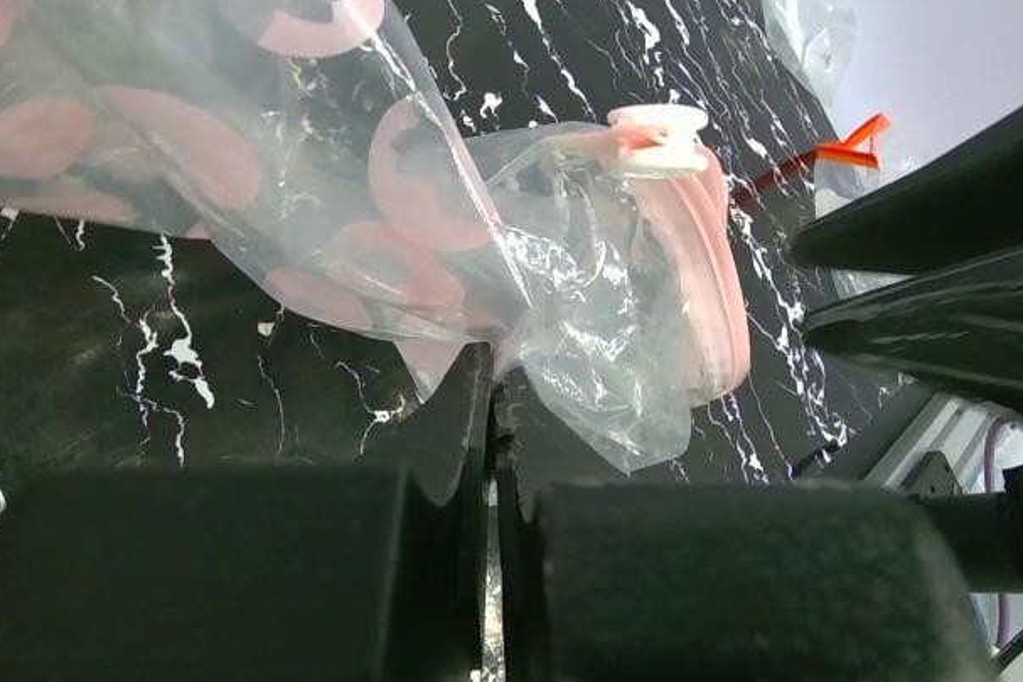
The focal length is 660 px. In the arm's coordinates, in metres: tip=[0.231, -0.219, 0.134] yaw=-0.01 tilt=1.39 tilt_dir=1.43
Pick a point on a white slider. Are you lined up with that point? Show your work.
White slider: pixel (666, 160)
Where the gripper would land if lowered straight down: (494, 369)
Offset right in the picture ≈ 0.010 m
Offset up in the picture ≈ 0.034 m
Picture right, in the arm's axes = (cos(yaw), sin(yaw)) = (cos(-0.01), sin(-0.01)) = (1.000, -0.010)
Picture up, in the arm's axes = (-sin(yaw), cos(yaw)) = (0.010, 1.000)
Move = offset right × picture right + offset up × picture up = 0.010 × (1.000, -0.010) + 0.034 × (0.010, 1.000) = (0.010, 0.034) m
New position = tip + move = (0.231, -0.219) + (0.010, 0.034) = (0.241, -0.185) m
Distance to move = √(0.010² + 0.034²) = 0.035 m
Lined up (within 0.02 m)? 0.035 ≥ 0.02, so no
